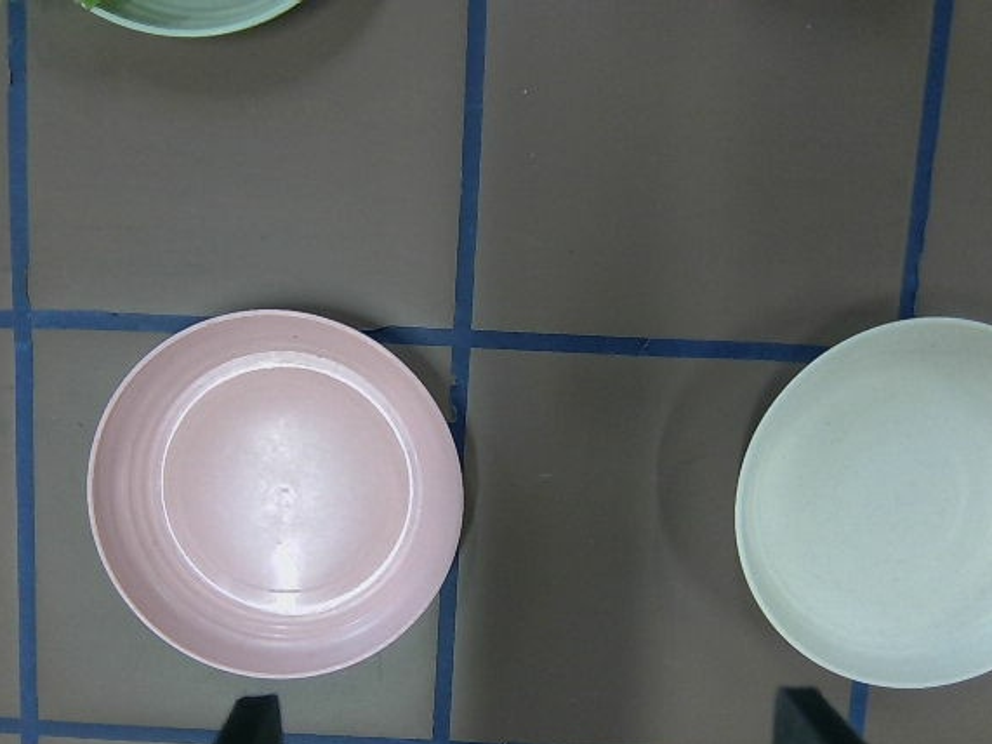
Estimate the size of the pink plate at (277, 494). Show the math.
Real size ~ 20.5 cm
Opposite edges: (87, 494), (462, 494)
Apparent size = 462 - 87 = 375 px
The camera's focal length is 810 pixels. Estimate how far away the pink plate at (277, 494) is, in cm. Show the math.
Depth = focal length * real size / apparent size = 810 * 20.5 / 375 = 44.3 cm
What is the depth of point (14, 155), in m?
0.438
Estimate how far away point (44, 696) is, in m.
0.479
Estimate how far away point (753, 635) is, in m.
0.469
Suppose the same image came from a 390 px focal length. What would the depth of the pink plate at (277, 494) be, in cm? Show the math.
Depth = focal length * real size / apparent size = 390 * 20.5 / 375 = 21.3 cm
